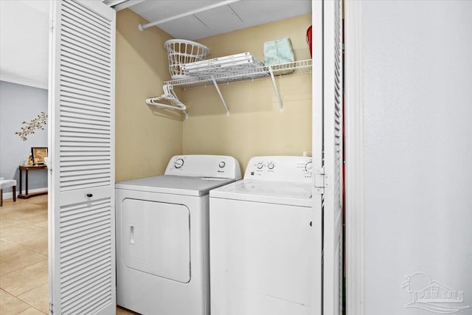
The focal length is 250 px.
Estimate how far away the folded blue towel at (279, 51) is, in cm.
196.0
